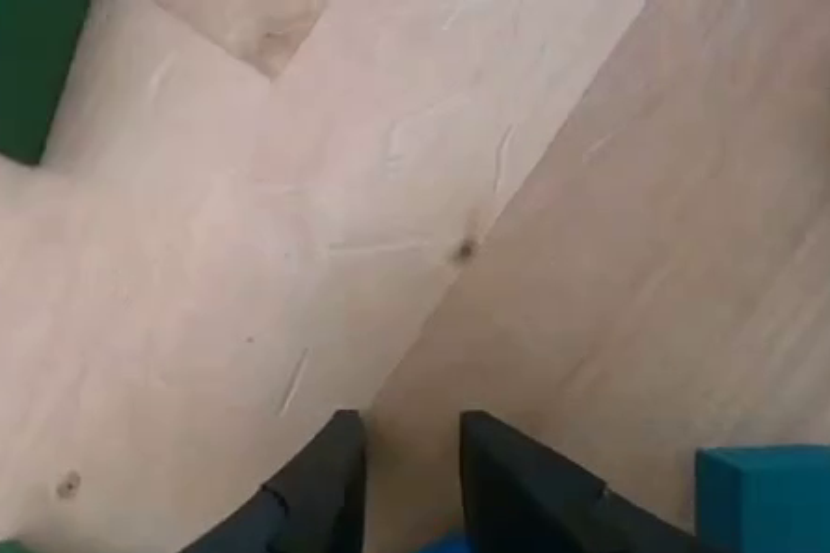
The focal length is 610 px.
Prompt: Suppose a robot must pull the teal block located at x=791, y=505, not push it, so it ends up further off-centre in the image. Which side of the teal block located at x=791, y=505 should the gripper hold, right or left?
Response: right

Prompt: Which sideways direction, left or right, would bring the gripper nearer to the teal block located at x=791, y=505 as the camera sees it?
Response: right

